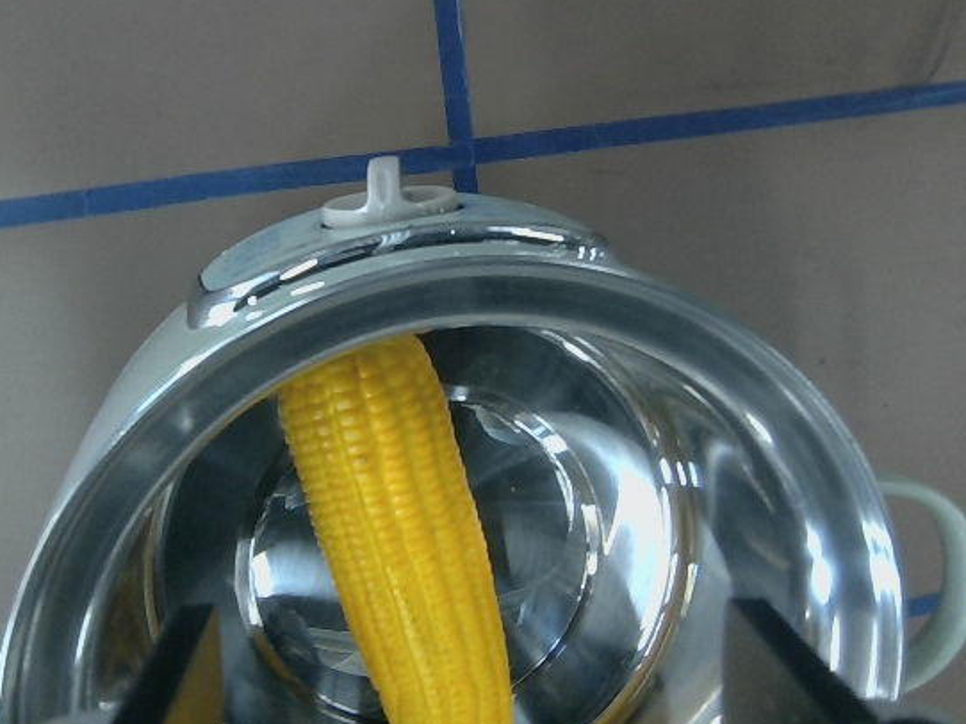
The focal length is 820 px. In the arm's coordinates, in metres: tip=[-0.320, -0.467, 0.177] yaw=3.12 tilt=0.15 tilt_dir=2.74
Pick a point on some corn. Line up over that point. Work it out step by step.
Corn: pixel (366, 418)
Spot straight below the gripper: (404, 479)
Gap right in the image ≈ -0.011 m
Gap up in the image ≈ 0.019 m
Image right, in the arm's axes = (cos(yaw), sin(yaw)) = (cos(3.12), sin(3.12)) = (-1.000, 0.022)
Image up, in the arm's axes = (-sin(yaw), cos(yaw)) = (-0.022, -1.000)
Move = gap right × image right + gap up × image up = -0.011 × (-1.000, 0.022) + 0.019 × (-0.022, -1.000) = (0.011, -0.019) m
New position = tip + move = (-0.320, -0.467) + (0.011, -0.019) = (-0.309, -0.486) m
Length of the move = √(0.011² + (-0.019)²) = 0.022 m
Lined up before the move (within 0.02 m)? 0.022 ≥ 0.02, so no
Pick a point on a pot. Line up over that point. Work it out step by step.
Pot: pixel (658, 471)
Spot straight below the gripper: (404, 479)
Gap right in the image ≈ 0.092 m
Gap up in the image ≈ -0.014 m
Image right, in the arm's axes = (cos(yaw), sin(yaw)) = (cos(3.12), sin(3.12)) = (-1.000, 0.022)
Image up, in the arm's axes = (-sin(yaw), cos(yaw)) = (-0.022, -1.000)
Move = gap right × image right + gap up × image up = 0.092 × (-1.000, 0.022) + (-0.014) × (-0.022, -1.000) = (-0.092, 0.016) m
New position = tip + move = (-0.320, -0.467) + (-0.092, 0.016) = (-0.412, -0.451) m
Length of the move = √((-0.092)² + 0.016²) = 0.093 m
Lined up before the move (within 0.02 m)? 0.093 ≥ 0.02, so no
